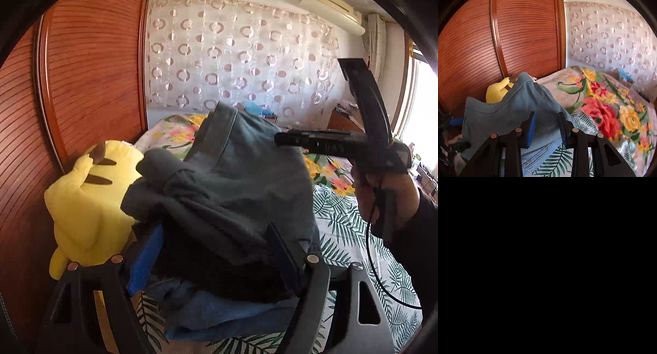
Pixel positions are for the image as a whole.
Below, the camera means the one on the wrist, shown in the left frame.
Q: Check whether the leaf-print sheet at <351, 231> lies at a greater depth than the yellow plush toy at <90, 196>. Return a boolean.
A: False
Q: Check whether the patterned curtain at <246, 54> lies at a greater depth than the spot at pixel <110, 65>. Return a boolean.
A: True
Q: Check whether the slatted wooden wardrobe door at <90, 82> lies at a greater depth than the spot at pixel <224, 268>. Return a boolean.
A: True
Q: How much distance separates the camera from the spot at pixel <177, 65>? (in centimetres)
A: Roughly 148.2cm.
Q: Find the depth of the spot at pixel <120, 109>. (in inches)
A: It's 27.8in away.
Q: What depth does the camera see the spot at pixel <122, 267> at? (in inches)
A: I'd estimate 2.5in.
